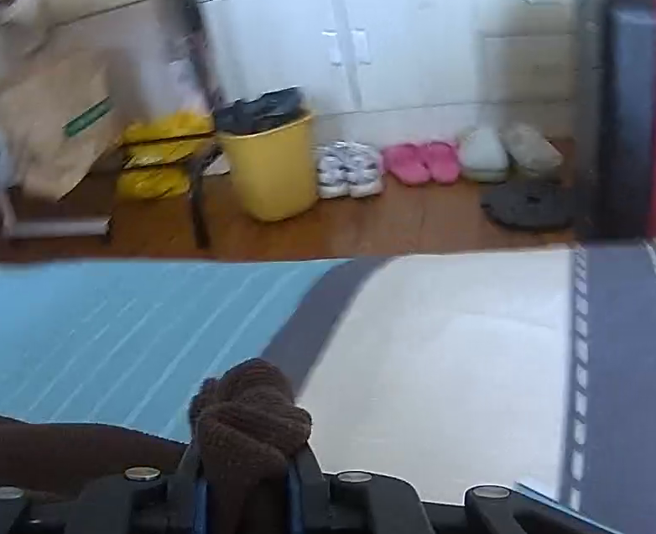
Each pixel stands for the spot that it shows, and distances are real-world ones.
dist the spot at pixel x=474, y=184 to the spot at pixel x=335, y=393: 1.250 meters
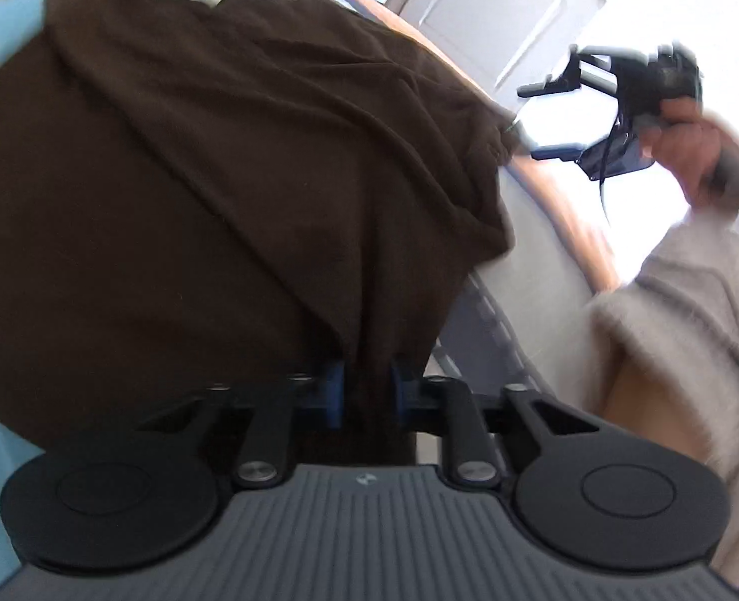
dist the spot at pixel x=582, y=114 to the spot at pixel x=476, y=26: 0.580 meters
